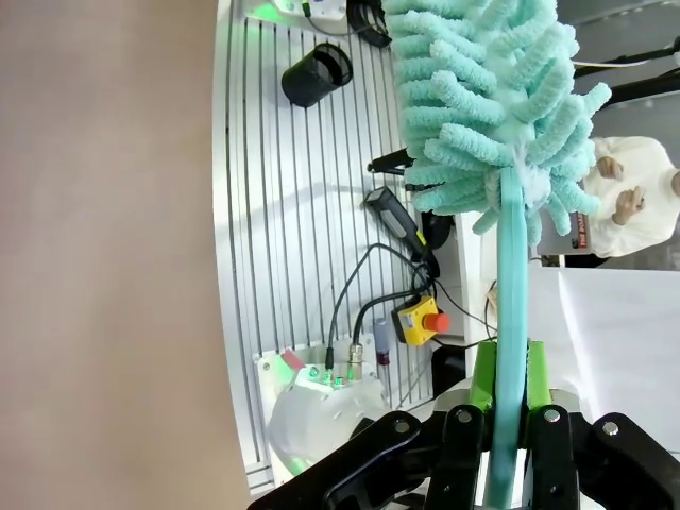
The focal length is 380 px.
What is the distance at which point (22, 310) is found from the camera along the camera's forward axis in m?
0.254

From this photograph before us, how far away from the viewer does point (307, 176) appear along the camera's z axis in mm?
508

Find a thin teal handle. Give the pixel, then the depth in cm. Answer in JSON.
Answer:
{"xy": [511, 319], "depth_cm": 11.6}

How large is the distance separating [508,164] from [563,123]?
2.5 centimetres

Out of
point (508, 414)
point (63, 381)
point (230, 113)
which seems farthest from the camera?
point (230, 113)

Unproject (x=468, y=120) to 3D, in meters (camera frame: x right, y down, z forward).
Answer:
(0.042, -0.054, 0.123)

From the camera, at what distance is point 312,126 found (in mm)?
514

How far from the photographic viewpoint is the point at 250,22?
0.443 meters

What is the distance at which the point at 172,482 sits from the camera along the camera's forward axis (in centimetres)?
34.3

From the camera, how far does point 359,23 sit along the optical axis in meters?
0.572

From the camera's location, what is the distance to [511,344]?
0.376 ft

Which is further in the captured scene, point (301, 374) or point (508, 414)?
point (301, 374)

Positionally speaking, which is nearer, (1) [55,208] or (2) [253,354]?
(1) [55,208]

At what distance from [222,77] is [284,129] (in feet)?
0.357

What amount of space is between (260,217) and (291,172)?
78 millimetres

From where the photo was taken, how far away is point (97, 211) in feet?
1.058

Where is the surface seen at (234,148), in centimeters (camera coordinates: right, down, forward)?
(-13.8, -15.4, 43.6)

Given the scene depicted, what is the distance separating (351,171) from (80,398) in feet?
1.523
